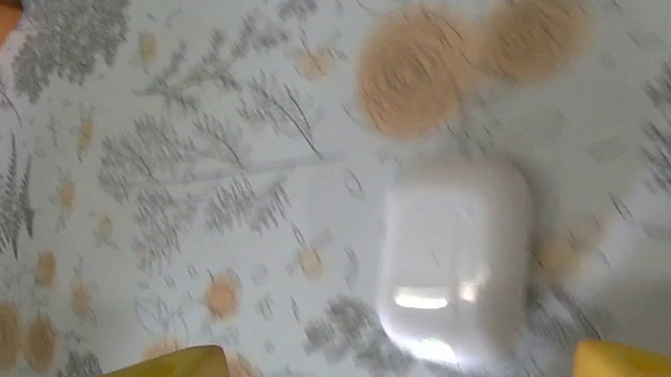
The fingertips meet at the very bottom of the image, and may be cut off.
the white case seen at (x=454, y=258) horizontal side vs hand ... Right
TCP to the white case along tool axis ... 2.0 inches
